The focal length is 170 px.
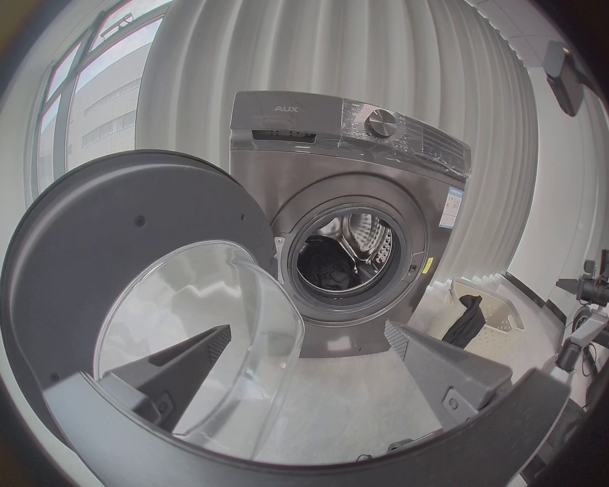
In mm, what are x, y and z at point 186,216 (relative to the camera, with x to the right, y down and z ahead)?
(-101, -24, 123)

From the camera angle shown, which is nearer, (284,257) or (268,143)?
(268,143)

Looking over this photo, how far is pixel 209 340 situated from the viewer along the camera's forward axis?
0.07m

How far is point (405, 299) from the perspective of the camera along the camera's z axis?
465 mm

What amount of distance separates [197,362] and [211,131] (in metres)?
0.80

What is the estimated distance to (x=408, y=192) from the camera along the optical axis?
32.6 centimetres

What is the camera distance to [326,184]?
321 millimetres

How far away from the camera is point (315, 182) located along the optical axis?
0.32 m

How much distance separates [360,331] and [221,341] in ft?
1.82

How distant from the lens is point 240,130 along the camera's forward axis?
260 mm

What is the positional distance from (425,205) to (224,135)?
2.458ft

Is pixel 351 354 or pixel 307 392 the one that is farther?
pixel 351 354

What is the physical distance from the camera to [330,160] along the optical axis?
29.6 cm

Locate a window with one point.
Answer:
[82,107]

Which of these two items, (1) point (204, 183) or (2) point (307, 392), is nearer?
(1) point (204, 183)

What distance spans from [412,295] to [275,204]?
498 millimetres

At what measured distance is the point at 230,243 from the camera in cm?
19.2

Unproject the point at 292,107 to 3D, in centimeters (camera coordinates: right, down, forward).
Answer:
(-2.1, -25.0, 25.0)
